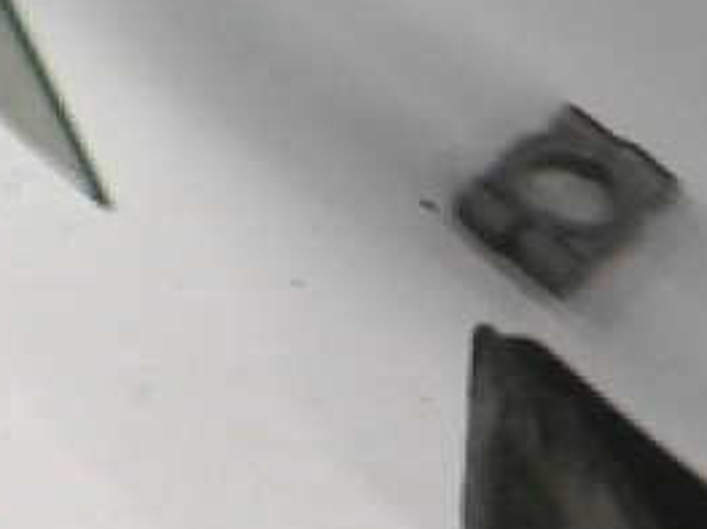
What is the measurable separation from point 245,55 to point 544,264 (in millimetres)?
119

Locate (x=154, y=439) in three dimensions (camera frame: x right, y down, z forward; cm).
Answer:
(-5.5, 4.8, 36.9)

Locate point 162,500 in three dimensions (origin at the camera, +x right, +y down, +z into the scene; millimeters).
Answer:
(-51, 63, 361)

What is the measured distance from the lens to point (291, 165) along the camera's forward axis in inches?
16.20

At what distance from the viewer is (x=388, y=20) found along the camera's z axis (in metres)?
0.439

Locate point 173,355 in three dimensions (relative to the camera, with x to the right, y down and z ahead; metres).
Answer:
(-0.051, 0.026, 0.380)

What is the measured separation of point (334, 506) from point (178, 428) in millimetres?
47

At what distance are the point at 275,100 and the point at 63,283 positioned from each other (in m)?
0.091

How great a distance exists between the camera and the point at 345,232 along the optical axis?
1.318ft

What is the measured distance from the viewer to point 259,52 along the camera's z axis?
1.414 ft

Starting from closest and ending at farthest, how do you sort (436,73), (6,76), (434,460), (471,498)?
(471,498) → (6,76) → (434,460) → (436,73)

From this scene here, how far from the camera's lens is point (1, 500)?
35.8 cm

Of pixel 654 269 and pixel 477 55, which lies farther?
pixel 477 55

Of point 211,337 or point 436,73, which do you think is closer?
point 211,337

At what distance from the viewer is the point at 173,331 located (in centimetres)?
38.4

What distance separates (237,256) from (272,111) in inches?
2.10

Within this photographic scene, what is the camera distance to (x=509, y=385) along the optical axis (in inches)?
4.22

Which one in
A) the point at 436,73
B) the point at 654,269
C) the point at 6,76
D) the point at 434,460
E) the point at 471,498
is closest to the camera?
the point at 471,498

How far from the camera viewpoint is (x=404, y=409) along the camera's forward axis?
1.238 ft

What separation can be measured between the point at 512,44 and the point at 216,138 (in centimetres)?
10.2

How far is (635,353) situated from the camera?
38.9 centimetres

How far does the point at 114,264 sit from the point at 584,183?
142mm
